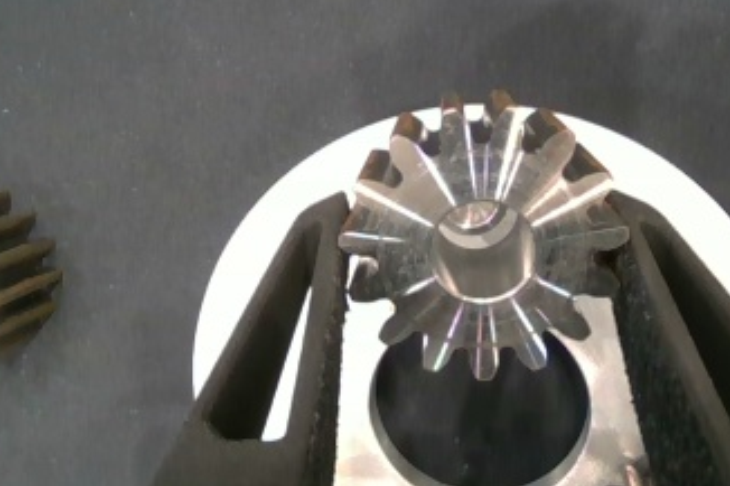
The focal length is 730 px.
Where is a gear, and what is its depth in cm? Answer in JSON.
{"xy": [478, 227], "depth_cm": 10.6}
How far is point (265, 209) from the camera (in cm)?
16.3
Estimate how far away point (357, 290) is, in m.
0.111
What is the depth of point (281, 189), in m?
0.162
